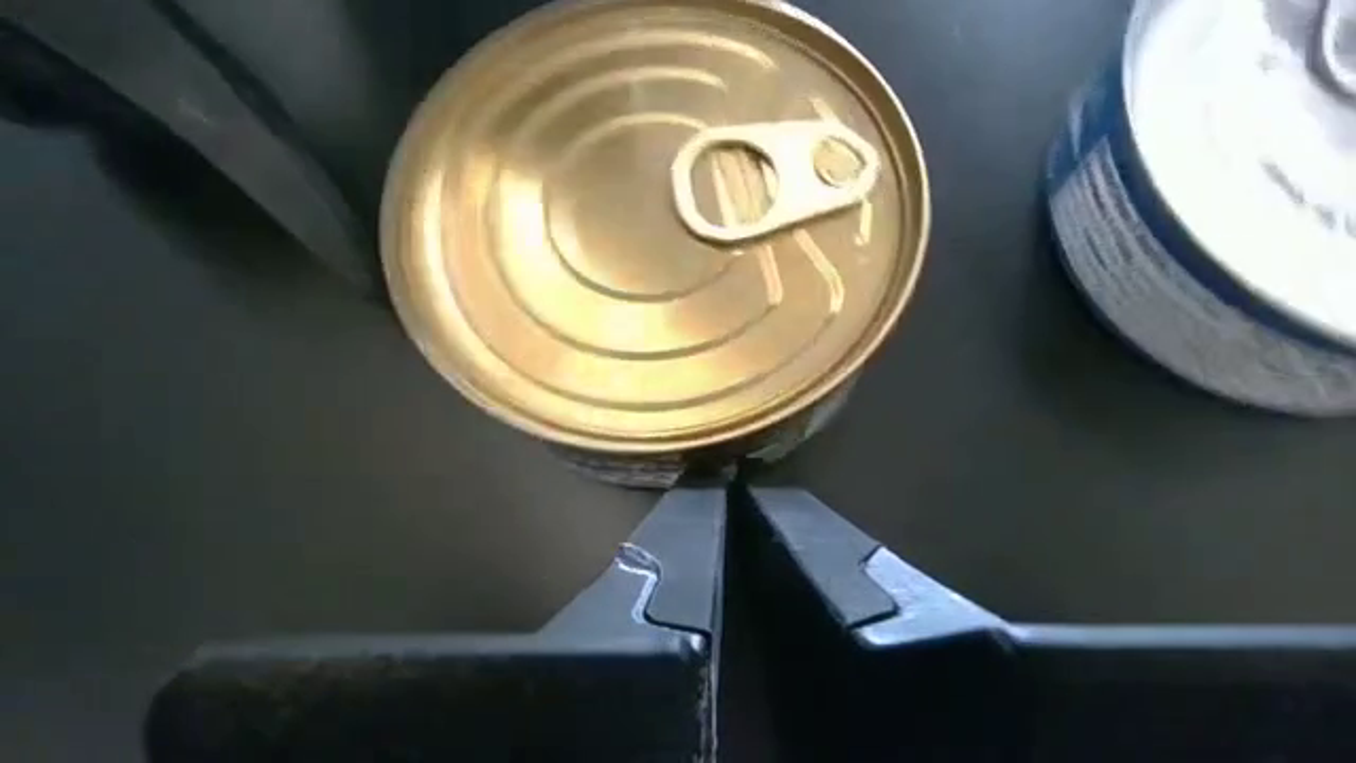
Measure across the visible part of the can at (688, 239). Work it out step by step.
Actual size ≈ 8.3 cm
Edge pixels: (444, 77), (867, 359)
Size in the image = √((867 - 444)² + (359 - 77)²) = 508 px
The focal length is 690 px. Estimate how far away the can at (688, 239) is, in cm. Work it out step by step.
Depth = focal length · actual size / size in the image = 690 · 8.3 / 508 = 11.3 cm
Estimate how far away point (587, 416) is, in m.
0.105
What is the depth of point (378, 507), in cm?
13.6
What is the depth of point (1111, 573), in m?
0.123
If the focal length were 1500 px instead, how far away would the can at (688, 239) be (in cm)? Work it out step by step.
Depth = focal length · actual size / size in the image = 1500 · 8.3 / 508 = 24.5 cm
